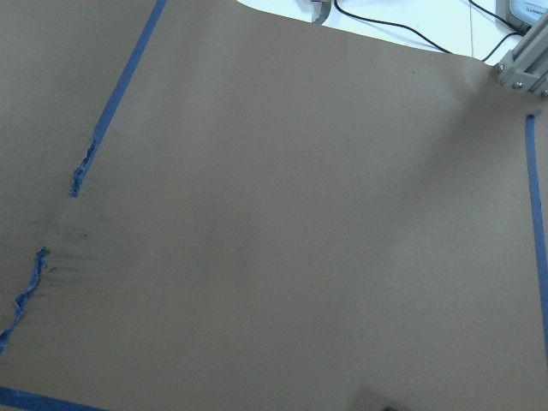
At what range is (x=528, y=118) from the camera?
0.410 meters

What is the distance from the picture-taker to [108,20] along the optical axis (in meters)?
0.398

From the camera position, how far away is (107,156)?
0.334 metres

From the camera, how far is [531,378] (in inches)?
11.70

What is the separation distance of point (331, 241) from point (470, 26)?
1.622 feet

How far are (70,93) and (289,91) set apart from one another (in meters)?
0.200

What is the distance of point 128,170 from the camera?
331 millimetres

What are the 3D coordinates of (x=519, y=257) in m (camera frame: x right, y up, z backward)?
(0.210, -0.042, -0.341)

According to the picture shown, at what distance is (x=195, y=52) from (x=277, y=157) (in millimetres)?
141

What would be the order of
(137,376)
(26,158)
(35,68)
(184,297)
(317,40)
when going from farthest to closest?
(317,40), (35,68), (26,158), (184,297), (137,376)

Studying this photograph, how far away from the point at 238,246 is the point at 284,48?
22.0 cm

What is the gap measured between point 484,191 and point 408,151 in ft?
0.255

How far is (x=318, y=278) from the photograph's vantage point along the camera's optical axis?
31.1 cm

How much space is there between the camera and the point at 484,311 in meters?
0.316

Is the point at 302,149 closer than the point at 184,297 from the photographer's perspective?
No

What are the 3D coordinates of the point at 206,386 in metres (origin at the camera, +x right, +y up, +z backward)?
(-0.046, -0.121, -0.270)

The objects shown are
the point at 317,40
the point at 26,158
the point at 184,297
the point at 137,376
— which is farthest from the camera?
the point at 317,40

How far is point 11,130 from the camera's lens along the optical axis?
1.096 ft

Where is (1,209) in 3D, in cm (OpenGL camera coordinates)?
(-21.0, -0.1, -30.5)

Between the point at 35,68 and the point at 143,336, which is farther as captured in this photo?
the point at 35,68

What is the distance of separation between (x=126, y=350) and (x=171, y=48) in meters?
0.282

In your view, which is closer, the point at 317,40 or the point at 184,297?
the point at 184,297

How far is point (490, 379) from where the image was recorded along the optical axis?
29.3 cm
